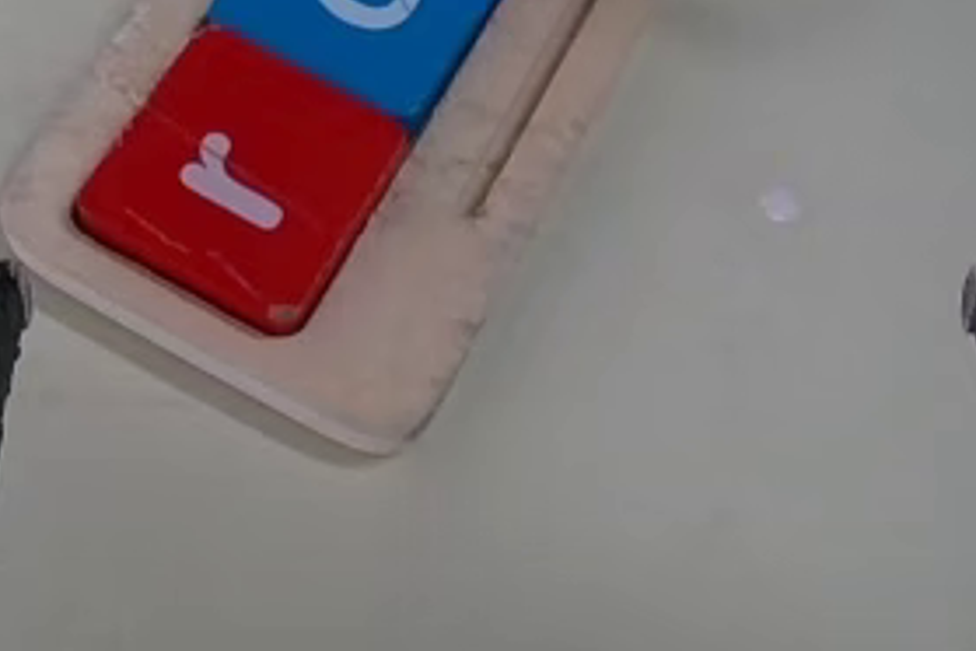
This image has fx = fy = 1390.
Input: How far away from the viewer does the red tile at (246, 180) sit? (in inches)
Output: ~6.9 in
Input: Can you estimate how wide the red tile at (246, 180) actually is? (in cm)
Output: ~3.2 cm
